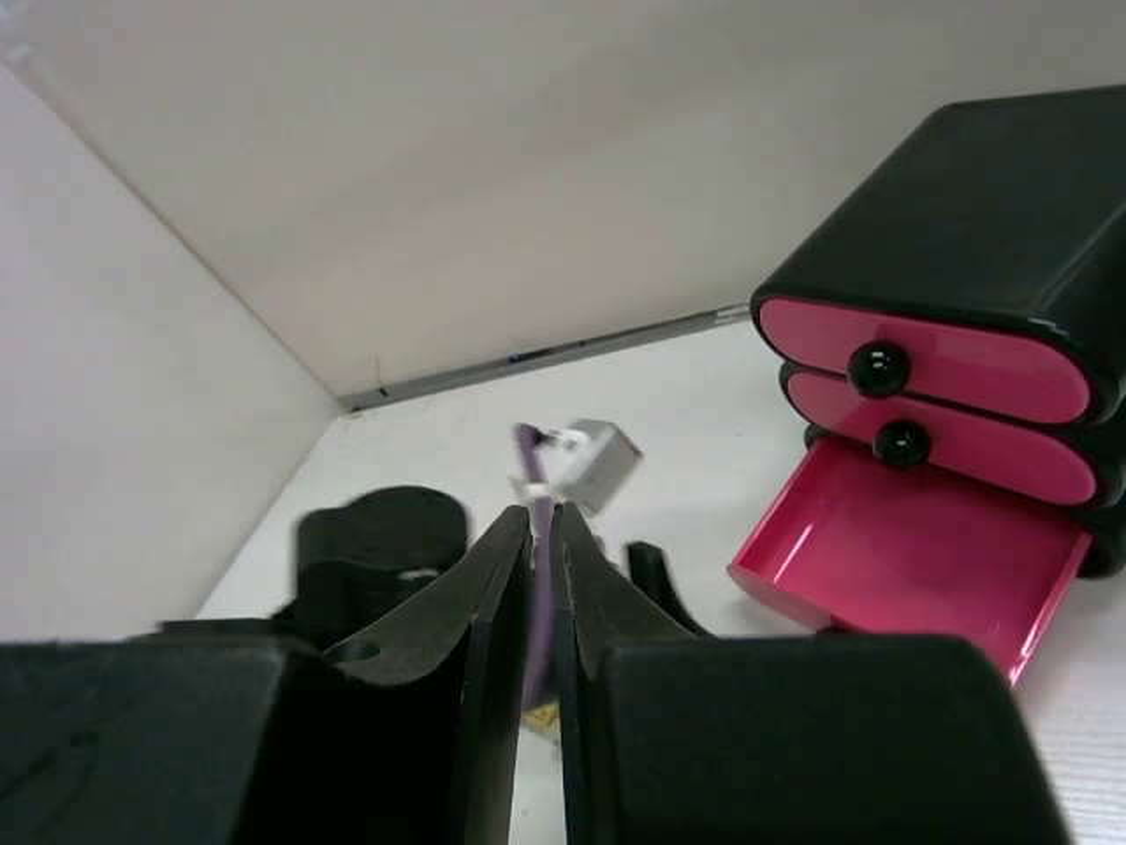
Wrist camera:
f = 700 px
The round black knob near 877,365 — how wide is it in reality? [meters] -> 0.029
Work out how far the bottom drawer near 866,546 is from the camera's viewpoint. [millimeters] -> 441
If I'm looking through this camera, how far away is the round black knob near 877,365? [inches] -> 13.8
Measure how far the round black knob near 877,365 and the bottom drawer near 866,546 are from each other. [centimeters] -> 14.5
